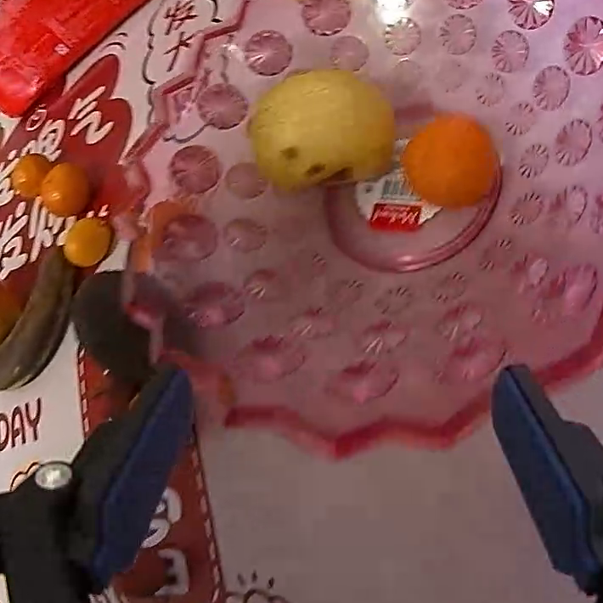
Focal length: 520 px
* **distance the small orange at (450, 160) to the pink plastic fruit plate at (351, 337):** 8.9 centimeters
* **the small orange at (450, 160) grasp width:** 4.3 centimeters
